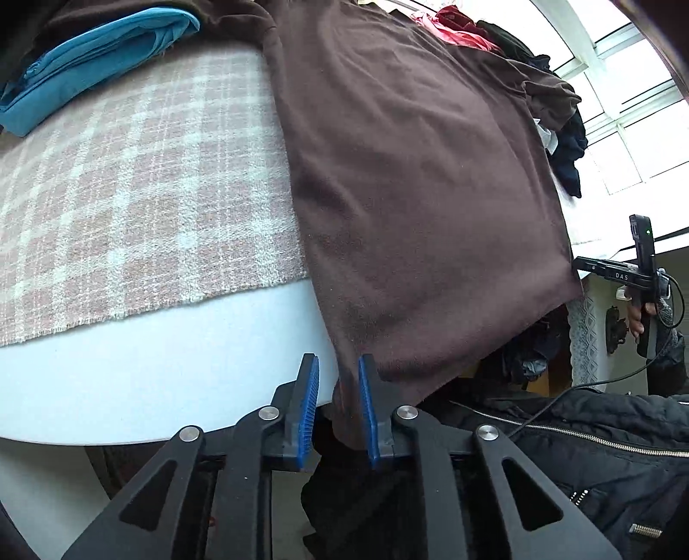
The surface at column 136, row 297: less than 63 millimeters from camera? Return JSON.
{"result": false}
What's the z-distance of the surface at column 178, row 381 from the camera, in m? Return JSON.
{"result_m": 0.114}
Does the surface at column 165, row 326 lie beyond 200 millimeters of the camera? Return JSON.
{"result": false}
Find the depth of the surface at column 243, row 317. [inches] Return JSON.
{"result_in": 5.2}
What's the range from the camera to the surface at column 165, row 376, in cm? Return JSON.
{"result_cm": 11.2}
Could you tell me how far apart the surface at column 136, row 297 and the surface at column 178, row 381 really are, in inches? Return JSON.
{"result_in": 2.0}
